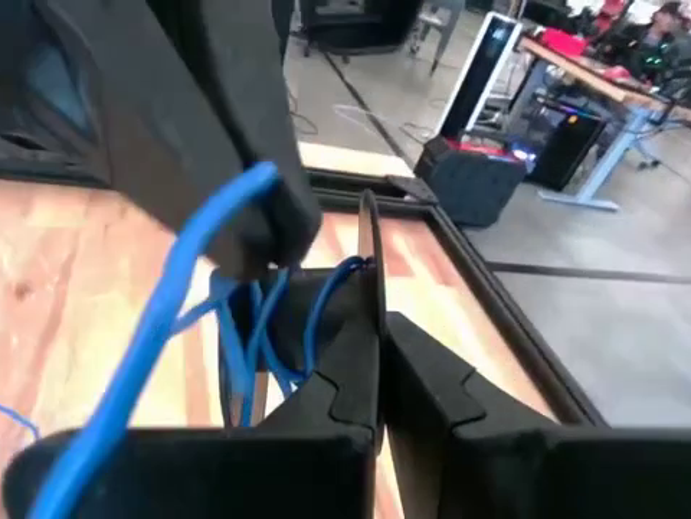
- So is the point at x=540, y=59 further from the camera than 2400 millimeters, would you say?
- Yes
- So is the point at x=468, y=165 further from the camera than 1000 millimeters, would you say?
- Yes
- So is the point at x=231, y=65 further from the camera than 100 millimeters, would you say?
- No
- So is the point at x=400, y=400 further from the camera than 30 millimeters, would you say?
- Yes
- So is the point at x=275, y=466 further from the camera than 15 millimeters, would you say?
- Yes
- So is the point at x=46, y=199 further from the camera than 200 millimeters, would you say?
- Yes
